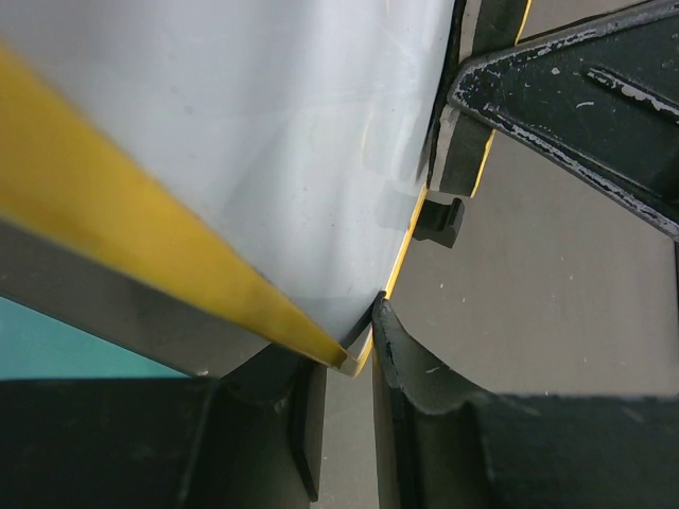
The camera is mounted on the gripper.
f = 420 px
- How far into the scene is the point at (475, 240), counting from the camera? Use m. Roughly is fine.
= 0.24
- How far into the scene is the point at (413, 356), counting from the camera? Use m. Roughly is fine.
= 0.09
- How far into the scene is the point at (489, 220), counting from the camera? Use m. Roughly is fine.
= 0.25
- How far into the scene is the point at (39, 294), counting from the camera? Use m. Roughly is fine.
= 0.12
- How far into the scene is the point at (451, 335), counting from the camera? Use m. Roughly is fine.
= 0.23
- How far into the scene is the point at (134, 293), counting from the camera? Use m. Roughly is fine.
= 0.13
